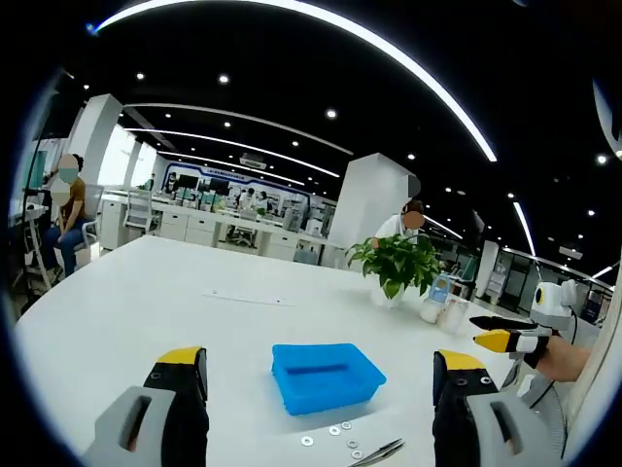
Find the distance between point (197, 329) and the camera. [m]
0.339 metres.

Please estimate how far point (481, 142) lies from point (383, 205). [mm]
1913 millimetres.

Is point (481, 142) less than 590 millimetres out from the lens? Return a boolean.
False

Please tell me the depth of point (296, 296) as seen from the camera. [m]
0.691 metres.

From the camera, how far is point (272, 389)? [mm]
261 millimetres.

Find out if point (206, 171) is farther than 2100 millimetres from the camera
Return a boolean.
True

